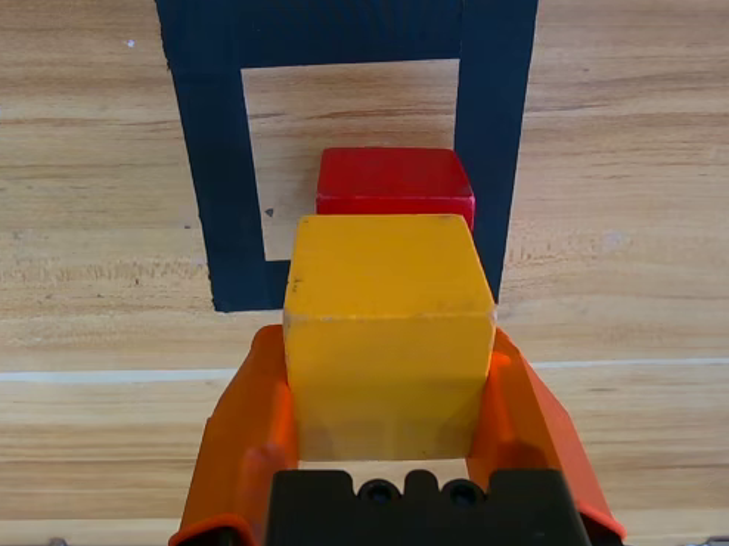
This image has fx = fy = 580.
Quick check: the yellow cube at x=390, y=310 wider than 0.02 m? Return a boolean.
True
Compute the norm of the vector from the red cube at x=363, y=180 to the yellow cube at x=390, y=310. Answer in meters. Tell me briefly.
approx 0.056 m
The red cube at x=363, y=180 and the yellow cube at x=390, y=310: which one is nearer to the camera? Answer in a sentence.
That would be the yellow cube.
